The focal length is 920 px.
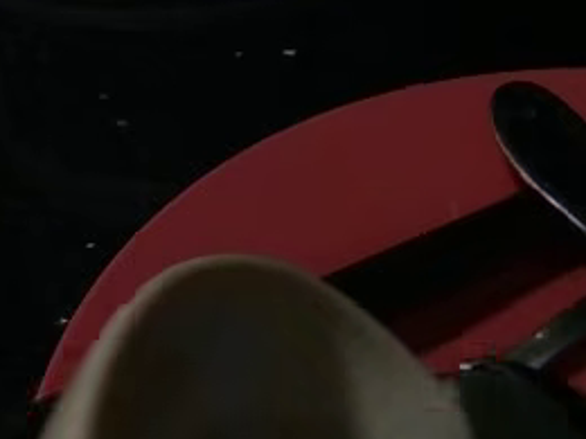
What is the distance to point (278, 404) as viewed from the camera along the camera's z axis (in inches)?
4.72

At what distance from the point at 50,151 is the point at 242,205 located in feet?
0.267

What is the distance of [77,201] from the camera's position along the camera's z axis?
22.8cm

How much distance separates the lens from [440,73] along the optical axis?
269mm

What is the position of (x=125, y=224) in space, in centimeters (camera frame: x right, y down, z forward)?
(-4.0, 0.1, 21.9)

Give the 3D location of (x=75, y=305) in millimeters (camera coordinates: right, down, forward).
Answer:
(-47, 18, 196)

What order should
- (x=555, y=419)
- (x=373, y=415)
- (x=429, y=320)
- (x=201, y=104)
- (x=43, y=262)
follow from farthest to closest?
1. (x=201, y=104)
2. (x=43, y=262)
3. (x=429, y=320)
4. (x=373, y=415)
5. (x=555, y=419)

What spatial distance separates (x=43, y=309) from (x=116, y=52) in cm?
12.1

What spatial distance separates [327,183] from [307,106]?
67mm

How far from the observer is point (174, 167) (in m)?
0.238

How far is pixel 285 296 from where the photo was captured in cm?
12.2

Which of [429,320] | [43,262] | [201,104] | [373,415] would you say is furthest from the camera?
[201,104]

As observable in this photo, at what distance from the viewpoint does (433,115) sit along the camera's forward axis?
211 mm

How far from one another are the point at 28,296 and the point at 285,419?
0.098 metres

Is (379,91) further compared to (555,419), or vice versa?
(379,91)

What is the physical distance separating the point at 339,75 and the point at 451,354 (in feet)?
0.408

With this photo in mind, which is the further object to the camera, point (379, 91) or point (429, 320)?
point (379, 91)

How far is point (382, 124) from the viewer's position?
20.9 cm

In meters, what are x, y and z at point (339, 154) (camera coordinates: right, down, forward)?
(0.009, -0.014, 0.203)

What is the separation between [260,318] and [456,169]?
9.1cm

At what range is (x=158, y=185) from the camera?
0.231m

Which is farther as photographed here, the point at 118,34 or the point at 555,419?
the point at 118,34

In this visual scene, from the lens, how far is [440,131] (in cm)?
20.7
